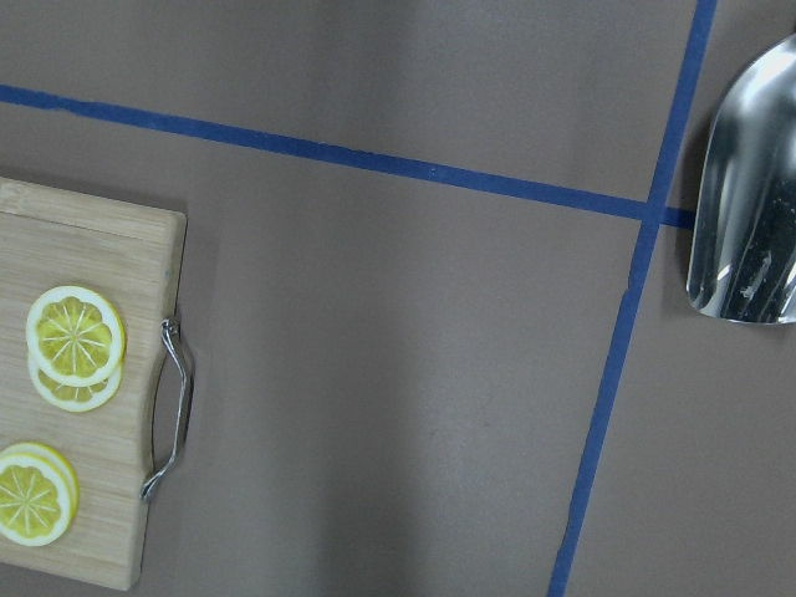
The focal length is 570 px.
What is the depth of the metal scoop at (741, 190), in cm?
29.3
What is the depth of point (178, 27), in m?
0.324
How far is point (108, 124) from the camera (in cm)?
33.5
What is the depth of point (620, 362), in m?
0.328
